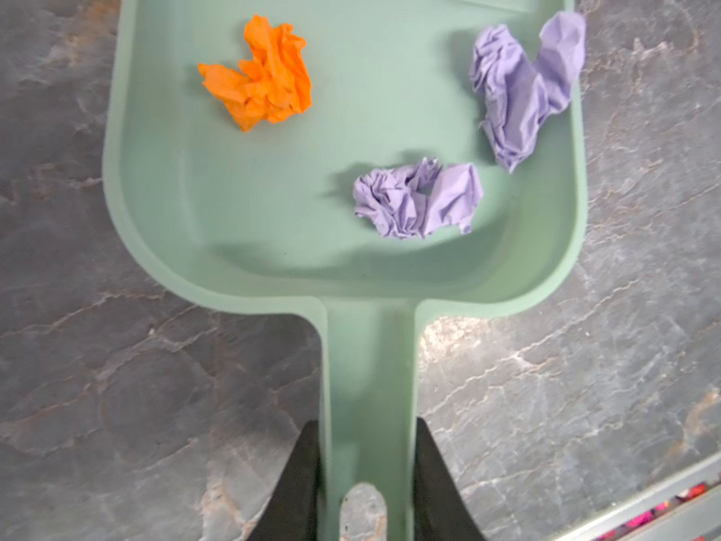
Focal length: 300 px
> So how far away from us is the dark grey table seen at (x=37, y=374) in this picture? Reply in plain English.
It's roughly 4.1 inches from the lens.
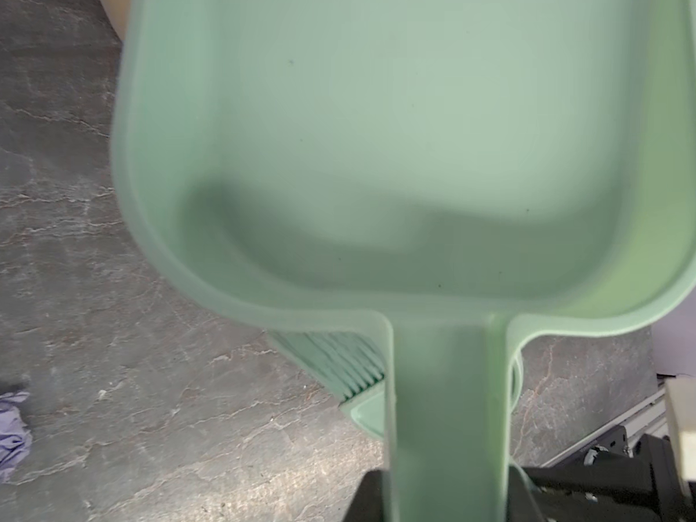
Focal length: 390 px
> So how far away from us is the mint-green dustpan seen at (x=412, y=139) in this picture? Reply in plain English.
It's roughly 4.4 inches from the lens.
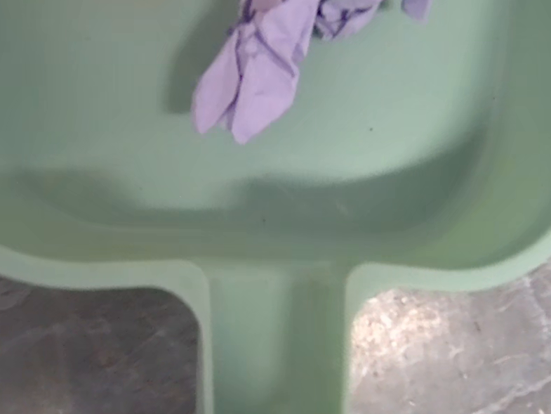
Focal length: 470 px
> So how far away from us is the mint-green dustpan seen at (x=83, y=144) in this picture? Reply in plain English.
It's roughly 4.1 inches from the lens.
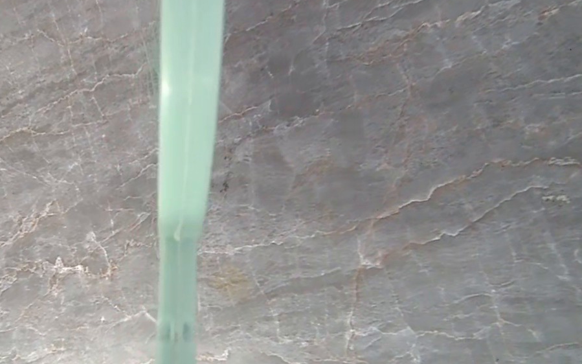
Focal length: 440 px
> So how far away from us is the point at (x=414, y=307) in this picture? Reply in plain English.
It's roughly 10.0 inches from the lens.
